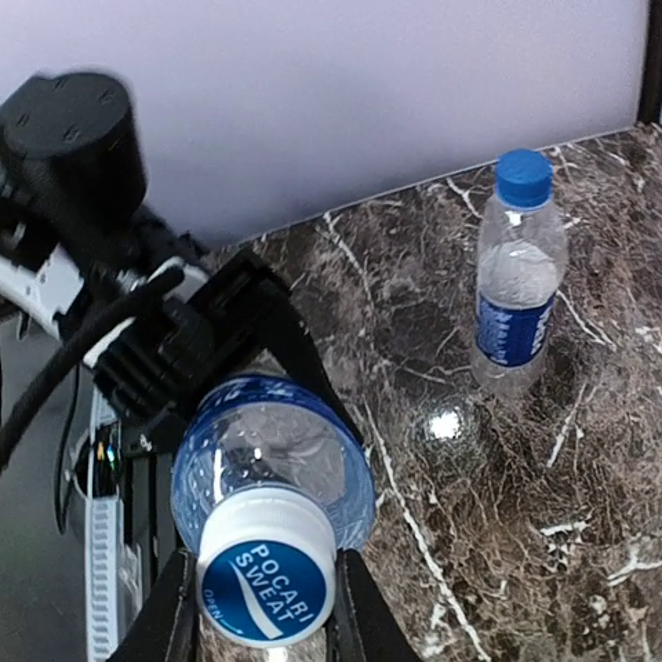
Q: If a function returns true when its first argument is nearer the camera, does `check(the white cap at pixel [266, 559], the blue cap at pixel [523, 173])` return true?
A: Yes
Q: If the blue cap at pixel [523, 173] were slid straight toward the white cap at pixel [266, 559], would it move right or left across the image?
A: Left
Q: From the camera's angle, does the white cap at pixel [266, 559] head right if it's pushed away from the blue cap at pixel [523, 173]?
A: No
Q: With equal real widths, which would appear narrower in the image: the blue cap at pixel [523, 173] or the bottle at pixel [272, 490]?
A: The blue cap
